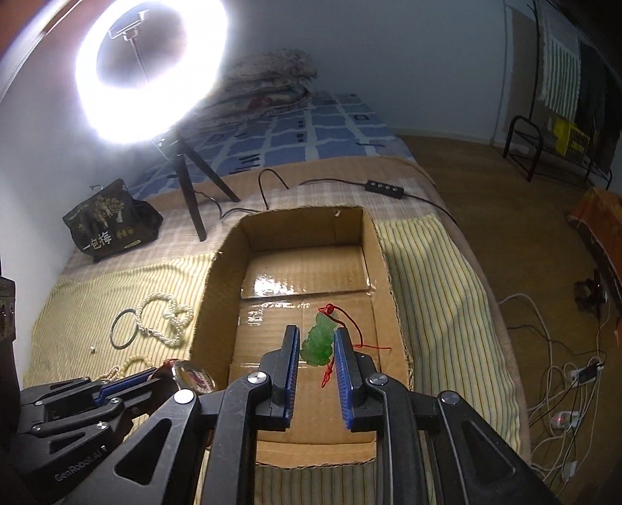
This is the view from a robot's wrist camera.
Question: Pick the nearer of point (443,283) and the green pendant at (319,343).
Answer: The green pendant at (319,343).

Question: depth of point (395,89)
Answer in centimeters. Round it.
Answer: About 116 centimeters.

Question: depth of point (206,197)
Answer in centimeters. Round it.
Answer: About 47 centimeters.

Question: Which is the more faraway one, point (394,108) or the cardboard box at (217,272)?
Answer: Point (394,108).

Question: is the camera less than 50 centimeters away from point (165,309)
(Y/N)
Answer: Y.

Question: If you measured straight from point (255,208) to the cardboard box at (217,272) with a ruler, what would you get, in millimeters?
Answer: About 198 millimeters.

